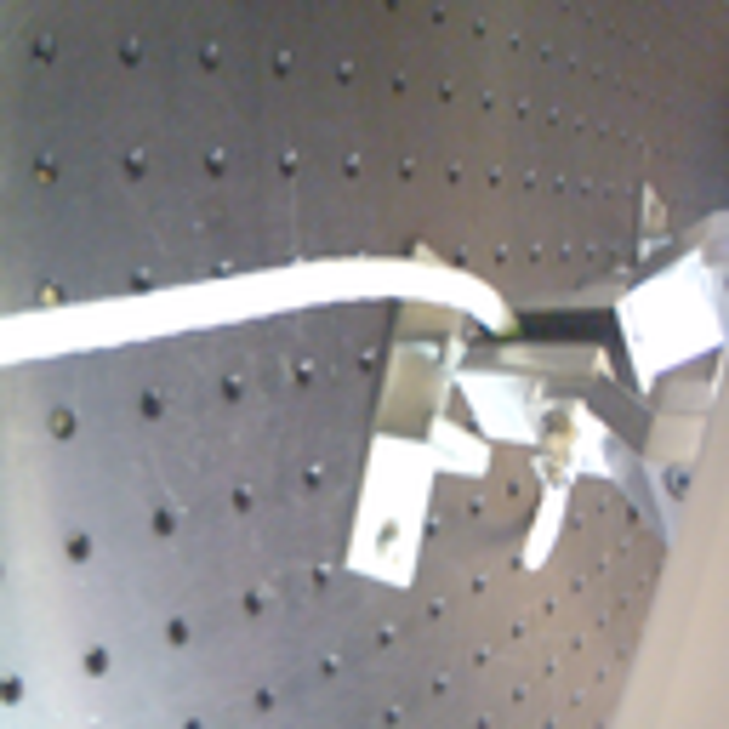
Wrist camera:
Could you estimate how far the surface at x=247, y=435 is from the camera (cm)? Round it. 17
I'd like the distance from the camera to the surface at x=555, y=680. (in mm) 258
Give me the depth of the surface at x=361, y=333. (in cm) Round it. 19
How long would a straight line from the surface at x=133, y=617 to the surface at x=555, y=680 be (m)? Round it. 0.20
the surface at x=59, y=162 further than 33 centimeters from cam Nope
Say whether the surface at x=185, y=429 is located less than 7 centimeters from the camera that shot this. Nope
